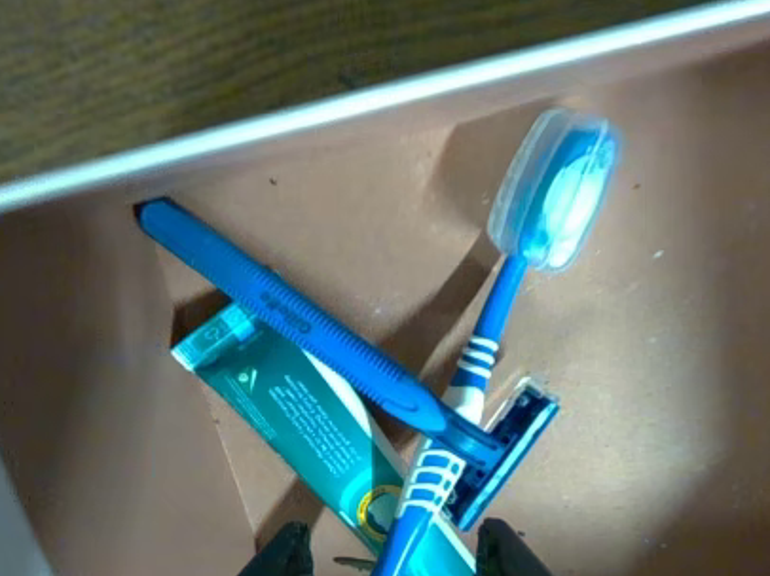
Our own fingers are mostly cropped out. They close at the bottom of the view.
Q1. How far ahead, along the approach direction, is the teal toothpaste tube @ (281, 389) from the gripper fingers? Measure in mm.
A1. Something like 69 millimeters.

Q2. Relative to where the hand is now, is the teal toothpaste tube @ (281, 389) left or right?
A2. Should be left.

